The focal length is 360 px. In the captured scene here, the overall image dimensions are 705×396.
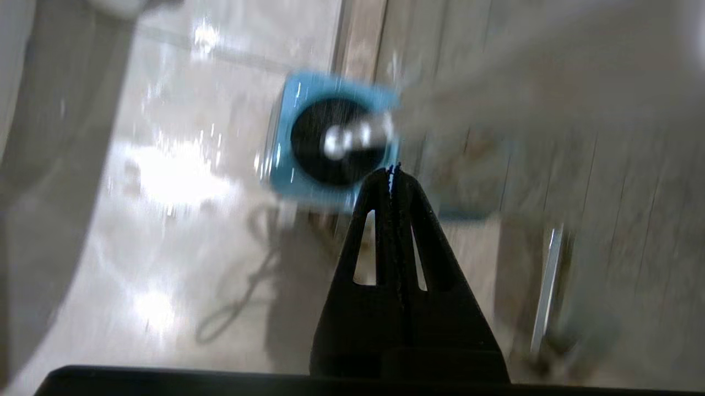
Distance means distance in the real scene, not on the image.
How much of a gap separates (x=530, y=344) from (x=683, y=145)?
472mm

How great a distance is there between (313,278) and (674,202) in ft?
2.222

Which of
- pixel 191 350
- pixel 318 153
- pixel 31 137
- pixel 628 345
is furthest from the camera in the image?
pixel 628 345

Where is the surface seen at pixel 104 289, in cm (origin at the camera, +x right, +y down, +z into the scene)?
(-27.8, 9.9, 39.0)

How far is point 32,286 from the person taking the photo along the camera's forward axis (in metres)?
0.368

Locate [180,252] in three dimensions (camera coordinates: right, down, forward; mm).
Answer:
(-203, 61, 413)

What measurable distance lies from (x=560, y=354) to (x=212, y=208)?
1.951 feet

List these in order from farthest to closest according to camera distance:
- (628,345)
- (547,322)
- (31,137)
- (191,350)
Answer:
(628,345) → (547,322) → (191,350) → (31,137)

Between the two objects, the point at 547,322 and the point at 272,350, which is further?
the point at 547,322

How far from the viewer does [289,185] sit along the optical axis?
27.8 centimetres

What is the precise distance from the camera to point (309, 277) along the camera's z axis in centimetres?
46.7

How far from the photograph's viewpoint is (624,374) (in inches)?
25.02

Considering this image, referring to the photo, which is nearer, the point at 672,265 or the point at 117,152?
the point at 117,152

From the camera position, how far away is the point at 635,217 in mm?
619

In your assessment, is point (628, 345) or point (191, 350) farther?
point (628, 345)

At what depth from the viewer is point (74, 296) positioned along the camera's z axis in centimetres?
38.1

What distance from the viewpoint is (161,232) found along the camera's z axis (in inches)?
15.91

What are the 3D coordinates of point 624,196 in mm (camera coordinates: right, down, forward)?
(471, -7, 609)

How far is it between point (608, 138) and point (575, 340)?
0.347 metres

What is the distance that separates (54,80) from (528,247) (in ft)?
2.128

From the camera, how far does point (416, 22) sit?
43.9 centimetres

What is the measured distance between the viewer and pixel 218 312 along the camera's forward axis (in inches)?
17.02

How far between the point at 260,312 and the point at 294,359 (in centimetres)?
8.1
